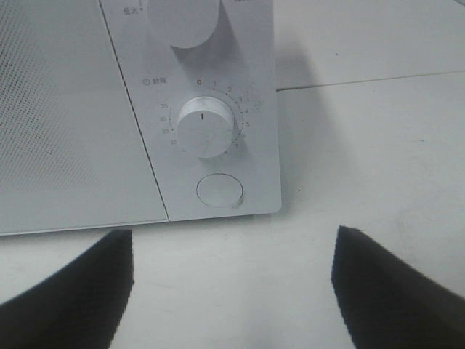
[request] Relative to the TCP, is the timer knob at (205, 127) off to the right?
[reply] No.
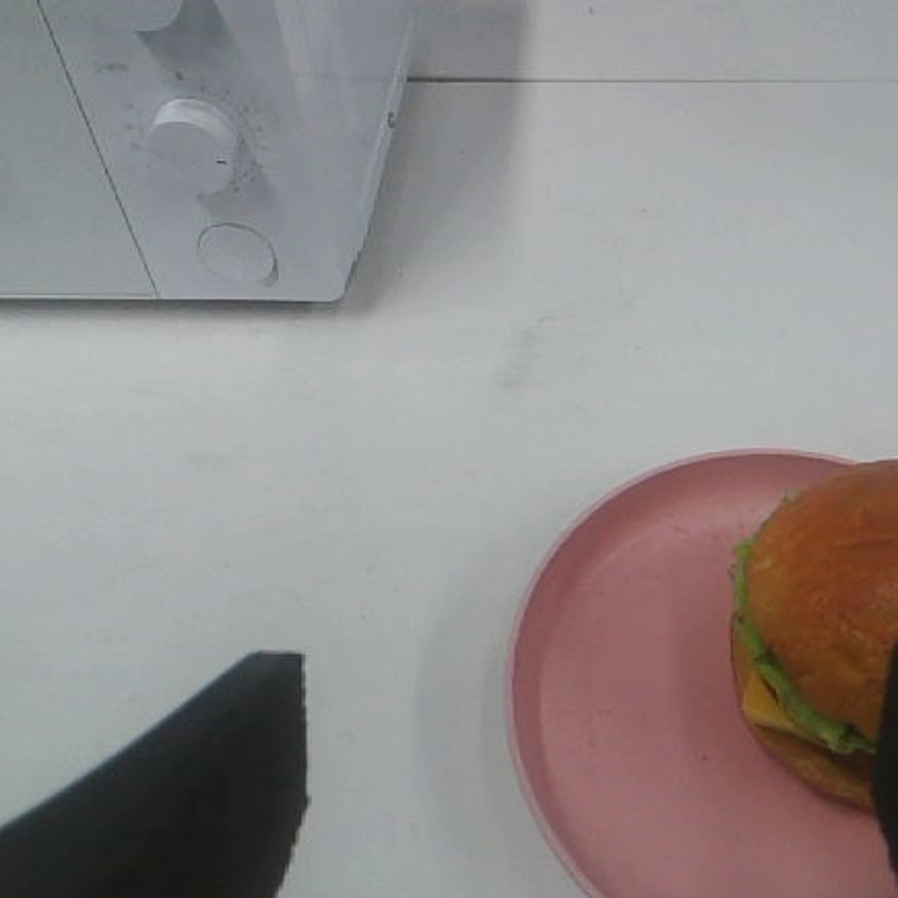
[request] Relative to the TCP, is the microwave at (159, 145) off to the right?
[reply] No.
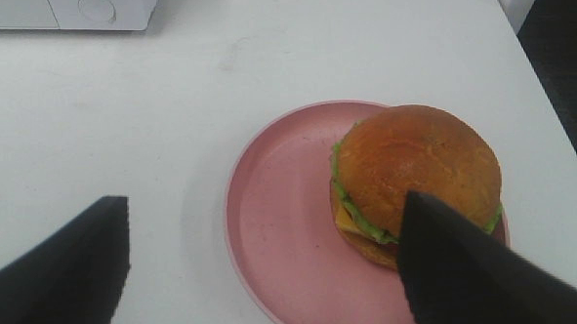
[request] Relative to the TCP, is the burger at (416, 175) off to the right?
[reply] Yes.
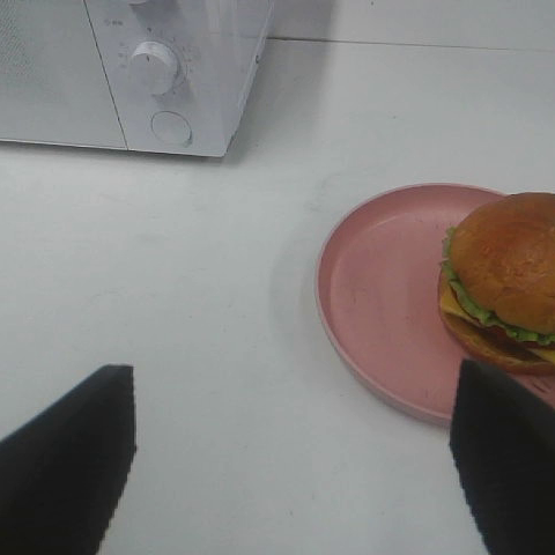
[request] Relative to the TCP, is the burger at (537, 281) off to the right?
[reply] Yes.
